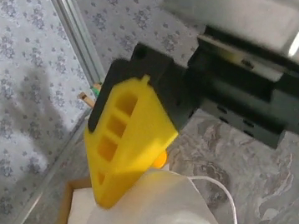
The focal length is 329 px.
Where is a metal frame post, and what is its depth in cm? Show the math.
Position in the image: (61, 1)
Opposite edges: (55, 10), (75, 2)
Apparent size = √((75 − 55)² + (10 − 2)²) = 22 px
Real size ≈ 5.3 cm
Depth = focal length × real size ÷ apparent size = 329 × 5.3 ÷ 22 = 79.3 cm
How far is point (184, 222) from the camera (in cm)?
7.9
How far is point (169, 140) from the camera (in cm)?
18.3
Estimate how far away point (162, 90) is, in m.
0.15
